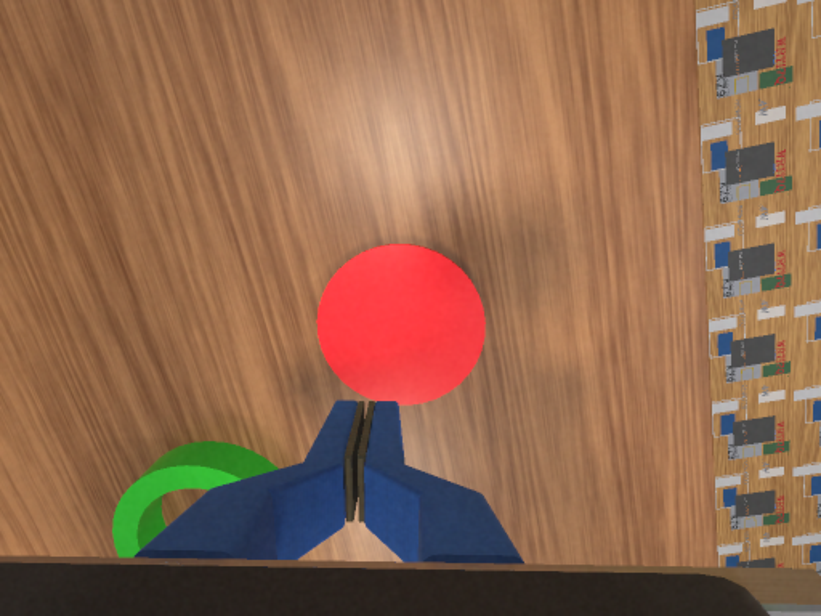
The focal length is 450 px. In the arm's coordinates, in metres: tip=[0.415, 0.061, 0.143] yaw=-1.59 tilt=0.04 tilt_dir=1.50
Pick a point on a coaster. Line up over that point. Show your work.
Coaster: pixel (401, 324)
Where the gripper would land: (402, 294)
Gap right in the image ≈ -0.001 m
Gap up in the image ≈ -0.017 m
Image right, in the arm's axes = (cos(yaw), sin(yaw)) = (cos(-1.59), sin(-1.59)) = (-0.019, -1.000)
Image up, in the arm's axes = (-sin(yaw), cos(yaw)) = (1.000, -0.019)
Move = gap right × image right + gap up × image up = -0.001 × (-0.019, -1.000) + (-0.017) × (1.000, -0.019) = (-0.017, 0.001) m
New position = tip + move = (0.415, 0.061) + (-0.017, 0.001) = (0.398, 0.062) m
Length of the move = √((-0.017)² + 0.001²) = 0.017 m
Already lined up (within 0.02 m)? 0.017 < 0.02, so yes
